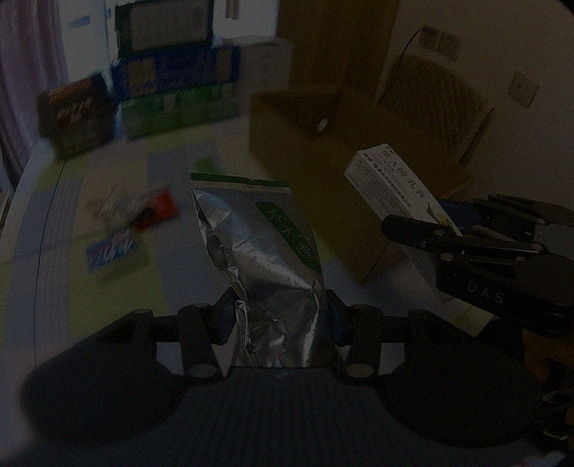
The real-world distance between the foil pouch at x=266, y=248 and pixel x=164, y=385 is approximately 9 cm.
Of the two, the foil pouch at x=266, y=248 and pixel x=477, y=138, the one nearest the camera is the foil pouch at x=266, y=248.
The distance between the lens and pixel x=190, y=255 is 35 cm.
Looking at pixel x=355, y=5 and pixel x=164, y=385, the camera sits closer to pixel x=164, y=385.
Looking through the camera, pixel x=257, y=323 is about 12 cm away.
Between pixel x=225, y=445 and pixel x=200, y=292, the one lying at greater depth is pixel x=200, y=292.
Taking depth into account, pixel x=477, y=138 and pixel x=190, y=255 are 87 cm apart.
